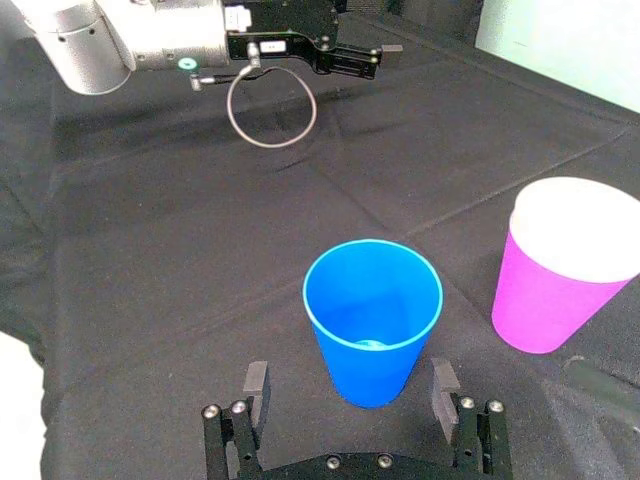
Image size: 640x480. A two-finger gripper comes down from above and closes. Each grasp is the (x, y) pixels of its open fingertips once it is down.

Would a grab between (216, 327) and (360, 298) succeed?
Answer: No

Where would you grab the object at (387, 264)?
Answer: [[288, 318], [455, 330]]

